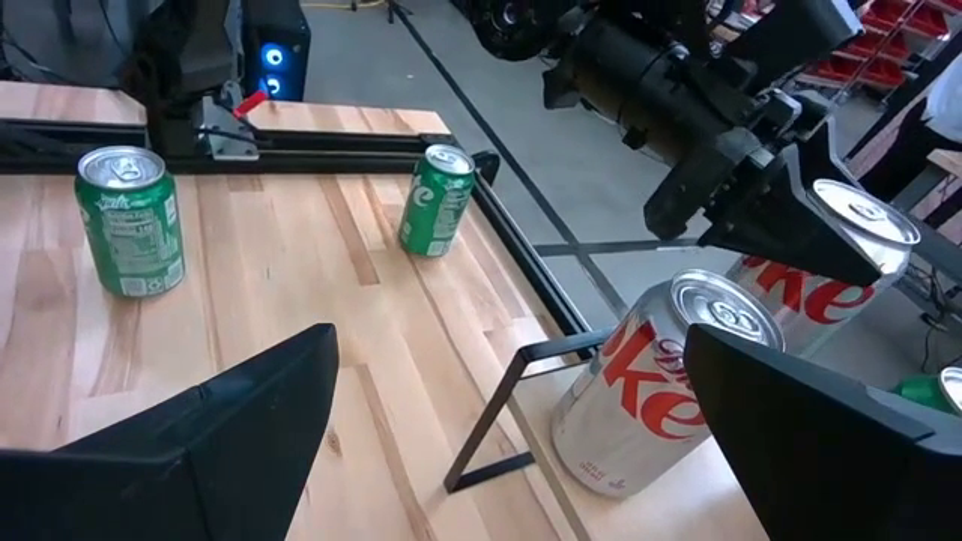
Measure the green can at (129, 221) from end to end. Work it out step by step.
Physical size ~ 12.5 cm
Edges: (119, 145), (139, 296)
Size in the image = sqrt((139 - 119)**2 + (296 - 145)**2) = 152 px
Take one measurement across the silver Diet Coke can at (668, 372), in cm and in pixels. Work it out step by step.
Physical size ~ 12.6 cm
Edges: (579, 478), (739, 289)
Size in the image = sqrt((739 - 579)**2 + (478 - 289)**2) = 248 px
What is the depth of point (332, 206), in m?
0.60
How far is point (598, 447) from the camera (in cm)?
24.3
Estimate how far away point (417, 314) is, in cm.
51.2
